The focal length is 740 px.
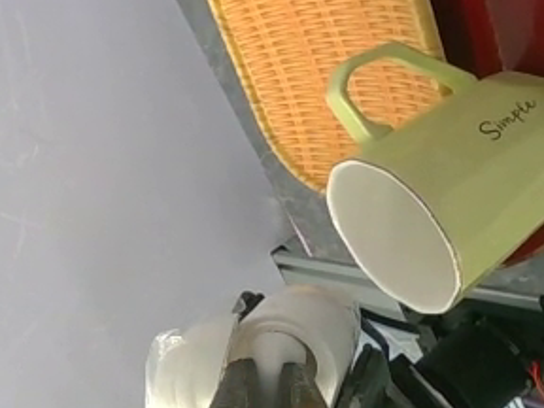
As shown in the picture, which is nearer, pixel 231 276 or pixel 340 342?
pixel 340 342

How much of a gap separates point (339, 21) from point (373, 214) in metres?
0.15

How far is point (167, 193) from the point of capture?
0.73m

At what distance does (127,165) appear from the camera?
2.321ft

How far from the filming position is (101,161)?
0.70m

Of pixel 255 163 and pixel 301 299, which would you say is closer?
pixel 301 299

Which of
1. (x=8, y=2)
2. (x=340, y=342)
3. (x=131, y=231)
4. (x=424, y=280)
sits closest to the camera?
(x=340, y=342)

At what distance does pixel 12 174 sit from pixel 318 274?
0.30 metres

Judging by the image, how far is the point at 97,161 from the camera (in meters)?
0.69

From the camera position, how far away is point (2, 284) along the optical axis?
657mm

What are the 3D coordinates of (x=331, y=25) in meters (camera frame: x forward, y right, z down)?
(0.466, 0.037, -0.109)

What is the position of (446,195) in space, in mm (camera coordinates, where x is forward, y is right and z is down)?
(301, 71, -3)

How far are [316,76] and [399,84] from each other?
78 mm

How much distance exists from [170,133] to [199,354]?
1.928 ft

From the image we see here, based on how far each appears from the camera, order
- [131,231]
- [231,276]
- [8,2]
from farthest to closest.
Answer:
[231,276] → [131,231] → [8,2]

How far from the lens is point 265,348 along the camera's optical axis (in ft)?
0.48

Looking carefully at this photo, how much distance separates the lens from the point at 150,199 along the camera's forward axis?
0.72 m

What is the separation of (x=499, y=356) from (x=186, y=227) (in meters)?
0.36

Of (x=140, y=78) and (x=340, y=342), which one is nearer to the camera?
(x=340, y=342)

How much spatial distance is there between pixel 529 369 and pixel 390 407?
31.9 centimetres

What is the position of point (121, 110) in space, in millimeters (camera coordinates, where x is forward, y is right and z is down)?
(704, -141, -86)

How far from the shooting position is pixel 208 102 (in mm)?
744

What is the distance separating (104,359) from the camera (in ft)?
2.30
